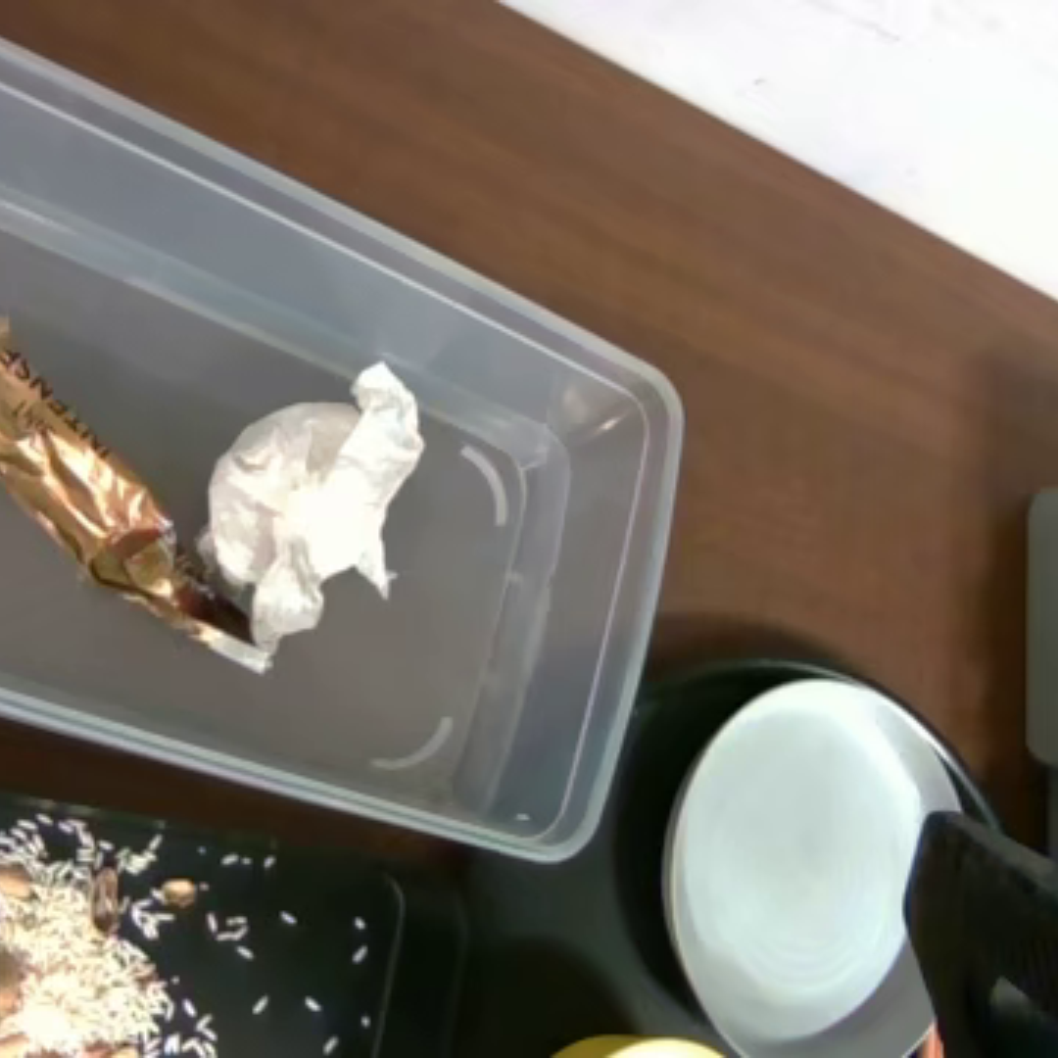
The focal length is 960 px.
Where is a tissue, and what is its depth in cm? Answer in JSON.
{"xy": [312, 471], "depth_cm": 36.2}
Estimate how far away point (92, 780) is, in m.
0.355
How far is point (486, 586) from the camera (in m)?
0.431
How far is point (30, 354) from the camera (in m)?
0.371
